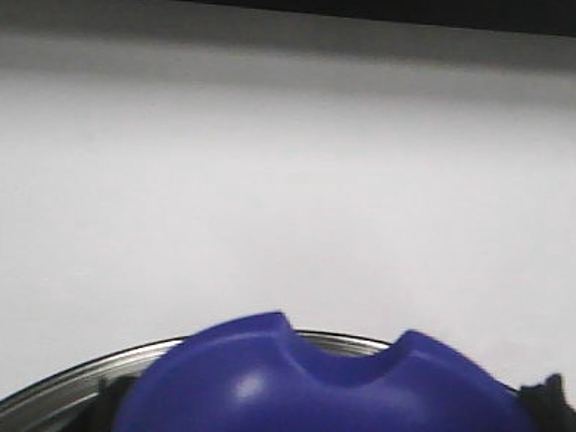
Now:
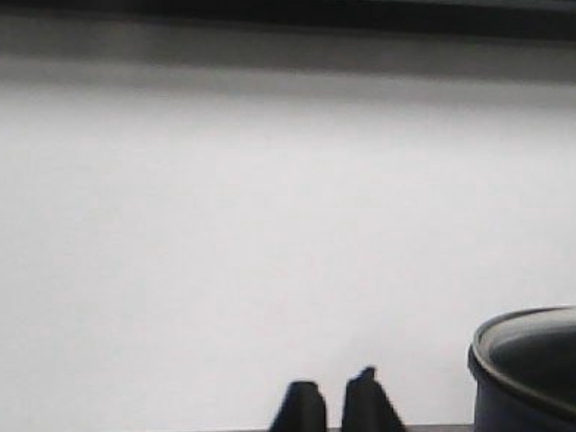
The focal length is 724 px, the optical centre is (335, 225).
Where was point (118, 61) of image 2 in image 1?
out of view
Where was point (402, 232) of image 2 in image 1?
[289, 265]
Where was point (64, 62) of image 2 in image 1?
out of view
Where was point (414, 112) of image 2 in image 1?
[312, 109]
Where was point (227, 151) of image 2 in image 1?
[27, 160]
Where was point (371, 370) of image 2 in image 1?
out of view
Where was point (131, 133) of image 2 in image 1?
out of view
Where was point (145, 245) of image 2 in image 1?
out of view
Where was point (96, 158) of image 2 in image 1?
out of view
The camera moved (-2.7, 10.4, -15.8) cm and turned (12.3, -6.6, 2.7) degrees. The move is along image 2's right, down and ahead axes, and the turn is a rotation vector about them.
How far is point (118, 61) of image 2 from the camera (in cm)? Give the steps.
In image 1: out of view, so can't triangulate
Estimated depth ≈ 49.1 cm
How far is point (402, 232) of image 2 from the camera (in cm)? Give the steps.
In image 1: (289, 265)
Lens distortion: small
With the camera's turn undone = (289, 265) rotated by (-12.3, 6.6, -2.7) degrees = (378, 426)
Disparity in y = 426 − 232 = 194 px
Pixels from centre = 426 − 225 = 201 px
Depth = (focal length × move down − pixels from centre × move ahead) / disparity = (724 × 10.4 − 201 × (-15.8)) / 194 = (7529.6 − (-3175.8)) / 194 = 10705.4 / 194 = 55.2 cm
